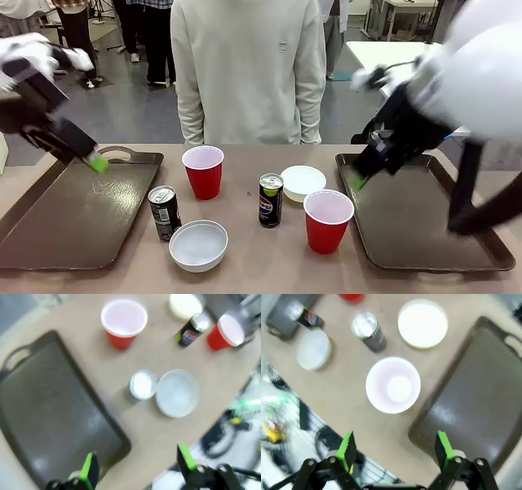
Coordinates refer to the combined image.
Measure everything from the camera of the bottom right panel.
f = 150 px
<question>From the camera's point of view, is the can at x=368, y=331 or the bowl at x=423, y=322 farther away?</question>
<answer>The bowl.</answer>
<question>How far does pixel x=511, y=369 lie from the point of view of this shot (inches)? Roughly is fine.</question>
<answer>13 in.</answer>
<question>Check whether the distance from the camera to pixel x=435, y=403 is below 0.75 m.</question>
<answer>Yes.</answer>
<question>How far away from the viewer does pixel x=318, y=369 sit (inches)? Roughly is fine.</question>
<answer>15 in.</answer>
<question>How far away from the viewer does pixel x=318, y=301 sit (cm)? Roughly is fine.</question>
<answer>40 cm.</answer>
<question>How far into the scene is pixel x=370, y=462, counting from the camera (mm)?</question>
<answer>524 mm.</answer>
